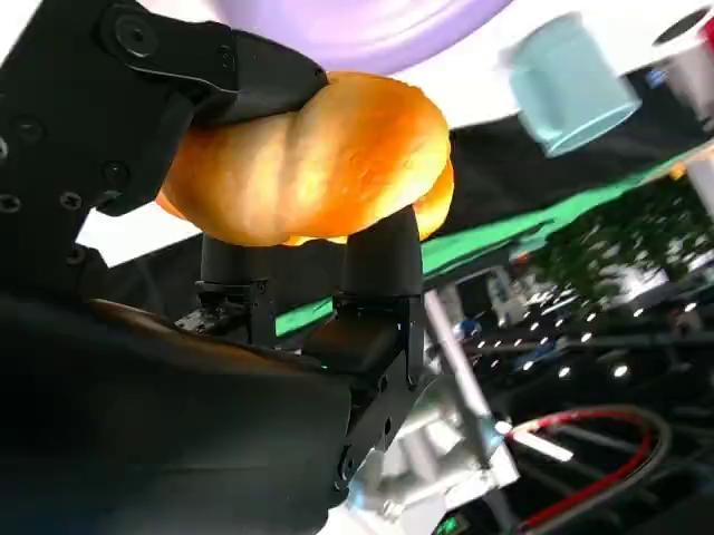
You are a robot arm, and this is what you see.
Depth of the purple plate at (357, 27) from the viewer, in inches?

10.2 inches

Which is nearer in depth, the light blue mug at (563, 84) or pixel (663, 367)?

the light blue mug at (563, 84)

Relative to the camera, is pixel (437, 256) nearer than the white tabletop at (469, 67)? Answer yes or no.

no

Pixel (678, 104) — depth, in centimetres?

91.1 centimetres

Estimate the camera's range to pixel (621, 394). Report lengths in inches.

179.3 inches

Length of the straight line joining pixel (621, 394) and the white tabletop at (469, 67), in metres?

5.170 metres

